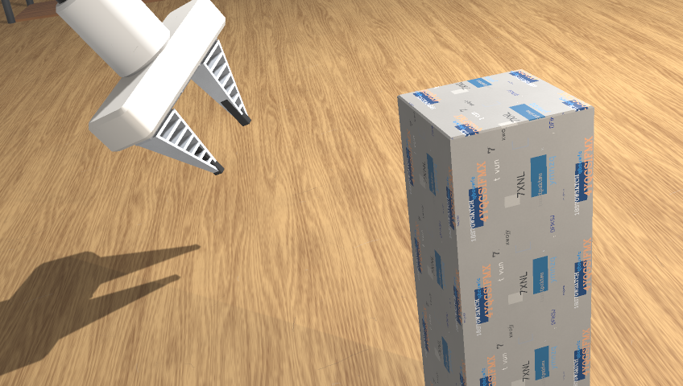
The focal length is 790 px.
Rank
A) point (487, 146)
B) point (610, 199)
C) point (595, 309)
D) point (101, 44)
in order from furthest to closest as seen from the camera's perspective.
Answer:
1. point (610, 199)
2. point (101, 44)
3. point (595, 309)
4. point (487, 146)

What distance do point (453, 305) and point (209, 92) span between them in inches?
14.97

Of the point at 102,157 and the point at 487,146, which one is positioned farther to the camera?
the point at 102,157

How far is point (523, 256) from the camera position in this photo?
366 mm

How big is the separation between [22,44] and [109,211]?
3.056 feet

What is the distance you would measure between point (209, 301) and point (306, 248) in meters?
0.10

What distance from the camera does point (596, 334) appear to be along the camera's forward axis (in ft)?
1.77

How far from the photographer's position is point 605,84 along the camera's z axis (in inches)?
38.51

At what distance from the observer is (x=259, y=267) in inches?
26.61

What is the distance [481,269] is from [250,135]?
25.11 inches

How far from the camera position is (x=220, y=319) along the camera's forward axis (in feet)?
2.00

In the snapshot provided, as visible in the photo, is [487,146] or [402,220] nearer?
[487,146]

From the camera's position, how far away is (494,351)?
38.4 centimetres

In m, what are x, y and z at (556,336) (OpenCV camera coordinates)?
(0.106, 0.071, 0.391)

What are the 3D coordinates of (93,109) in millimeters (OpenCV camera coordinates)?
(-356, -120, 1140)

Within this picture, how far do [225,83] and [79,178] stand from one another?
311 millimetres

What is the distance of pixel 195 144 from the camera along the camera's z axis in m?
0.65

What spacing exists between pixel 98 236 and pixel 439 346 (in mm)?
454

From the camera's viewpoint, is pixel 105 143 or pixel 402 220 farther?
pixel 402 220

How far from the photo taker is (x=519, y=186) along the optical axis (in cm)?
35.1

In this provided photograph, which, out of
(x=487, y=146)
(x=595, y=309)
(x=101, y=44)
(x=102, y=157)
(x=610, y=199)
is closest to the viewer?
(x=487, y=146)

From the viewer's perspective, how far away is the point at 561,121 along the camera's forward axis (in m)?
0.34

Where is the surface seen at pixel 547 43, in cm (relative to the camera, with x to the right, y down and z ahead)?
(30.2, -22.0, 116.4)
